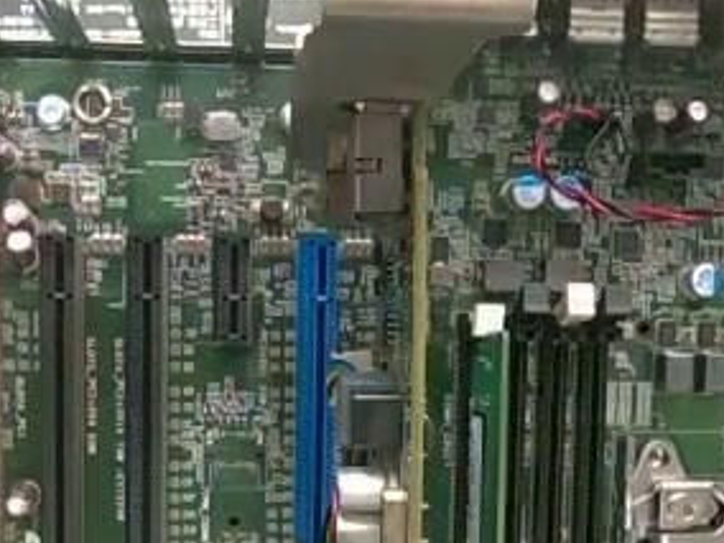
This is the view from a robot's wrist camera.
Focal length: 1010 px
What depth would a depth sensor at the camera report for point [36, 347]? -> ~0.237 metres
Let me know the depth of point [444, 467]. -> ~0.249 metres
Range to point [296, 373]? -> ~0.244 metres
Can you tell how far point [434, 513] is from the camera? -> ~0.248 metres
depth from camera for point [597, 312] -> ~0.241 metres
